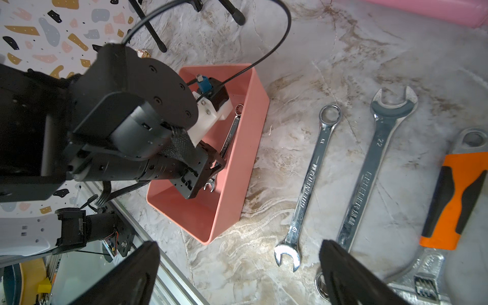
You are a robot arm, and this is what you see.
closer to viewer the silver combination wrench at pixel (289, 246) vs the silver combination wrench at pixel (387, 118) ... the silver combination wrench at pixel (387, 118)
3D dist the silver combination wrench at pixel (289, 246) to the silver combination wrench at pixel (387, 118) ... 0.202 m
